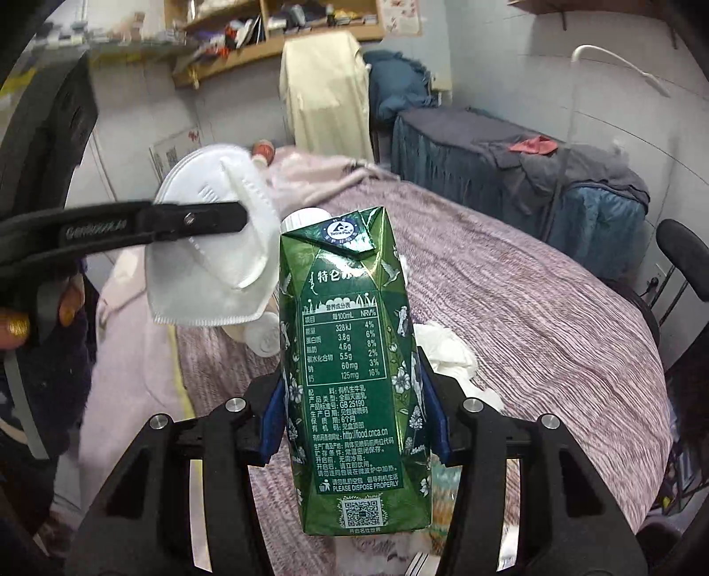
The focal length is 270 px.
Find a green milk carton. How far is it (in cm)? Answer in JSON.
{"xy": [355, 377], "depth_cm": 7.8}
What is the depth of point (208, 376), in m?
0.228
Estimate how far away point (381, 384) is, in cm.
7.7
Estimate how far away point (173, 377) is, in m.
0.229
